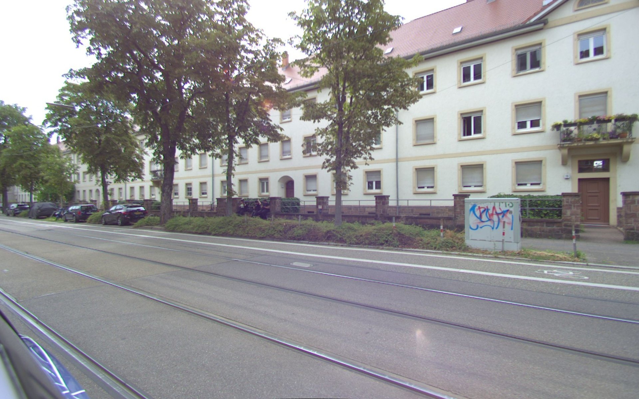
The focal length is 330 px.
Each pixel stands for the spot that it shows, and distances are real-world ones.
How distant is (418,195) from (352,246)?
11.2m

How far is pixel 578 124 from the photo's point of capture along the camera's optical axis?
15507 millimetres

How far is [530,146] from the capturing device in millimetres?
17308

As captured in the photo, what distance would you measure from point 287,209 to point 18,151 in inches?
1373

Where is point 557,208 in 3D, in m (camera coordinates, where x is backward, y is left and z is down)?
(-12.05, -8.82, 0.35)

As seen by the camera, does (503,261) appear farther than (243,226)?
No

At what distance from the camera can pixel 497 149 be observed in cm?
1825

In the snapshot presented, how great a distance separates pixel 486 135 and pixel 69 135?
30.2 m

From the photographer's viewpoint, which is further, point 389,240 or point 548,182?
point 548,182

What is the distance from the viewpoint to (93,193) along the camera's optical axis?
52919 millimetres

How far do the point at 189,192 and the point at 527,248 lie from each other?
33.9m

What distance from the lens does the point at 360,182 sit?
23.4 metres

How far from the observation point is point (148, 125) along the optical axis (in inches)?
937

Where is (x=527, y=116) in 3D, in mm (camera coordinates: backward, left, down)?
(-17544, -11229, -4232)

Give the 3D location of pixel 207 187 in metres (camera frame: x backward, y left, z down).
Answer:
(-34.42, 11.12, -1.09)

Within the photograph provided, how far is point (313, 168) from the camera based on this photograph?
2601 cm

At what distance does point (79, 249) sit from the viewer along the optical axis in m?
11.1

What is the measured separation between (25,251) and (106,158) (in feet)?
51.3

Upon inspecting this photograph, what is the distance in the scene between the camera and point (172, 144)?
19883 mm

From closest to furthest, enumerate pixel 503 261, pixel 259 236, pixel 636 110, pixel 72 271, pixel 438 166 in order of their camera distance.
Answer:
1. pixel 72 271
2. pixel 503 261
3. pixel 259 236
4. pixel 636 110
5. pixel 438 166

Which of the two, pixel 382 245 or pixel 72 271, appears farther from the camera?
pixel 382 245

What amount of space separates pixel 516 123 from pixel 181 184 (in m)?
32.6

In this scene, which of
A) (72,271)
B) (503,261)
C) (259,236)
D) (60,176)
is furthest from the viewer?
(60,176)
